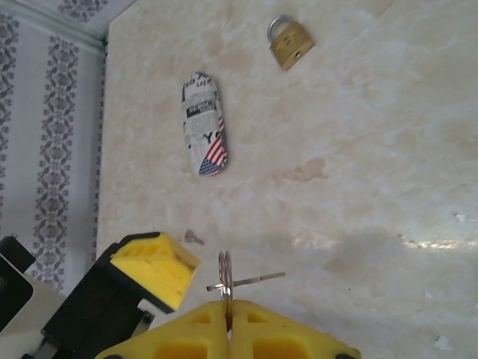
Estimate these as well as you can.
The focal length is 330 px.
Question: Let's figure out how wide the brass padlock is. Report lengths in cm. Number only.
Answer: 5

